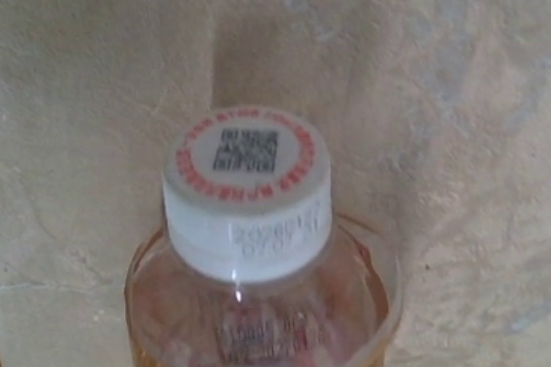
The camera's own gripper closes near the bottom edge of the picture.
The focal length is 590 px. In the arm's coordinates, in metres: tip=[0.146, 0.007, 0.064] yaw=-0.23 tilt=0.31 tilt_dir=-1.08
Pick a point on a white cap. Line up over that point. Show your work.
White cap: at (246, 191)
Spot straight below the gripper: (265, 284)
Error right in the image ≈ -0.002 m
Error up in the image ≈ 0.017 m
Image right, in the arm's axes = (cos(yaw), sin(yaw)) = (cos(-0.23), sin(-0.23)) = (0.974, -0.228)
Image up, in the arm's axes = (-sin(yaw), cos(yaw)) = (0.228, 0.974)
Move = error right × image right + error up × image up = -0.002 × (0.974, -0.228) + 0.017 × (0.228, 0.974) = (0.002, 0.017) m
Goal = tip + move = (0.146, 0.007) + (0.002, 0.017) = (0.148, 0.024) m
Length of the move = √(0.002² + 0.017²) = 0.017 m
Lined up to begin with (within 0.02 m)? 0.017 < 0.02, so yes
